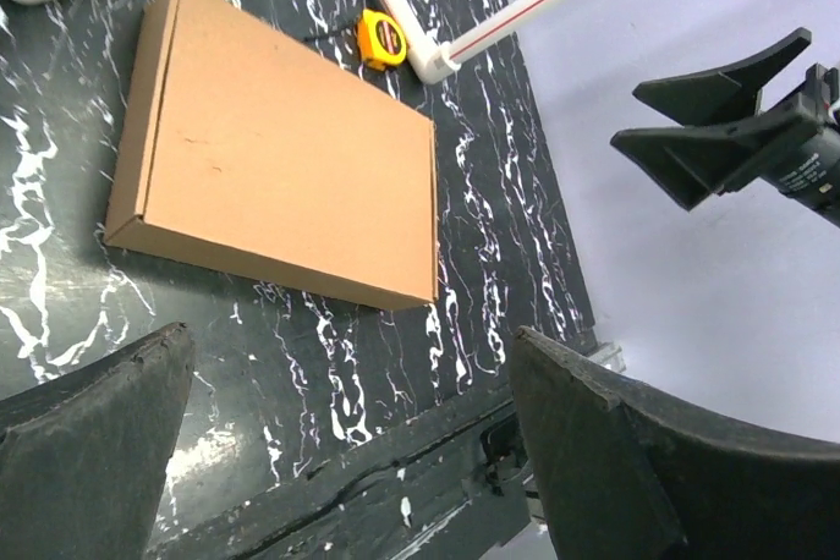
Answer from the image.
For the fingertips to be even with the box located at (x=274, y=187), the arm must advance 7.8 inches.
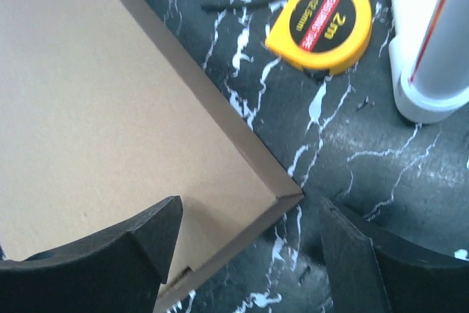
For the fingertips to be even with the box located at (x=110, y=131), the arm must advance 2.0 inches.
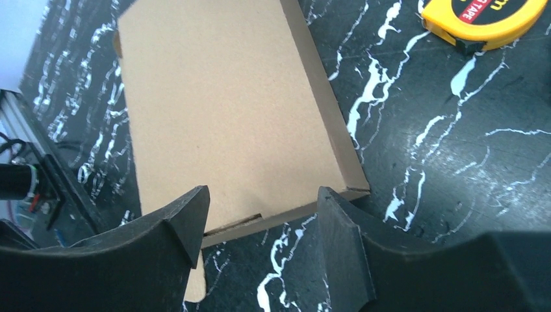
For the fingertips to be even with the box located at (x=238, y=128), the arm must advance 2.6 inches.
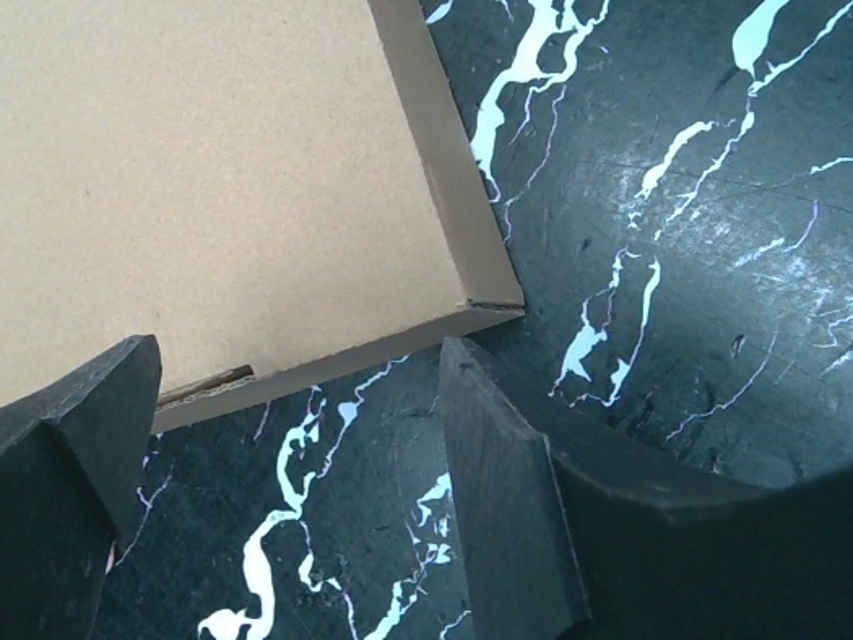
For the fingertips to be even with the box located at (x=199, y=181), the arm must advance 2.5 inches.
